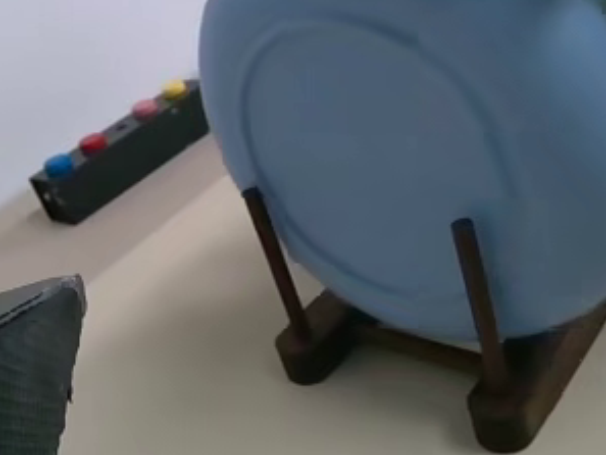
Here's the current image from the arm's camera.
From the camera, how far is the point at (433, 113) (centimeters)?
25.5
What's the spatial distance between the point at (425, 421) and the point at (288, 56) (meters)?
0.158
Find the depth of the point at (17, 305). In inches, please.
3.3
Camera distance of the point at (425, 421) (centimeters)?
33.1
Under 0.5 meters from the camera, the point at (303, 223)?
Yes
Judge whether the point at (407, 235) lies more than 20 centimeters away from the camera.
Yes
